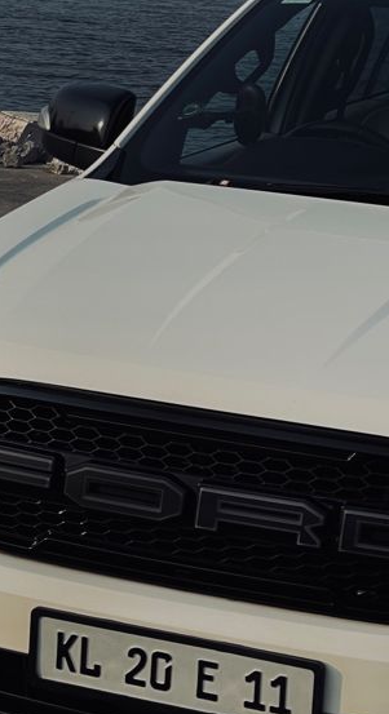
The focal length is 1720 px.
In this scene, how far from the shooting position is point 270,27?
4578 mm

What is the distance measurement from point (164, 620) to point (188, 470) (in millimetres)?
248

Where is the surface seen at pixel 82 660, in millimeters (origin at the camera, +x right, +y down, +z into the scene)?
(-188, 507, 2883)

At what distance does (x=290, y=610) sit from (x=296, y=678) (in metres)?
0.12

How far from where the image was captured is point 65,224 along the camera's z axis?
146 inches

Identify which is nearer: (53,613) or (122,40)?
(53,613)

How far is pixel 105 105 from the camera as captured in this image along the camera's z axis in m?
4.45

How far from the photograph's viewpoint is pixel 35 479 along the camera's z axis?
2923mm

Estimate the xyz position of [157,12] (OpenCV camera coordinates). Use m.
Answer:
(-0.97, -8.91, 44.27)

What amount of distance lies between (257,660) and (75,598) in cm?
33

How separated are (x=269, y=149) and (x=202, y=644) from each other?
5.74 ft

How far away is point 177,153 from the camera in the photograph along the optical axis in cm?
424

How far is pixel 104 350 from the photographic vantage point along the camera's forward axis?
298cm

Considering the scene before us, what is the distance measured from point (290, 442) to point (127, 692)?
0.50 metres

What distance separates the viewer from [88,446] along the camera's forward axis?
292 centimetres

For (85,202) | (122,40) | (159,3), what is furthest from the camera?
(159,3)

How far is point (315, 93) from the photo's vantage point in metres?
4.59

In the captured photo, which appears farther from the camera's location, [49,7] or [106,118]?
[49,7]

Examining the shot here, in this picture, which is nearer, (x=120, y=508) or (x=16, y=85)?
(x=120, y=508)

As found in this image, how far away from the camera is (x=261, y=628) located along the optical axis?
110 inches

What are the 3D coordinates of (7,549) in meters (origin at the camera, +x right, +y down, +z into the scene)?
(-0.32, 0.33, 2.98)

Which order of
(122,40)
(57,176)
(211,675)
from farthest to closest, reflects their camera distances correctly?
(122,40)
(57,176)
(211,675)

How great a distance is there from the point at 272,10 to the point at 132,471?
2.08 m
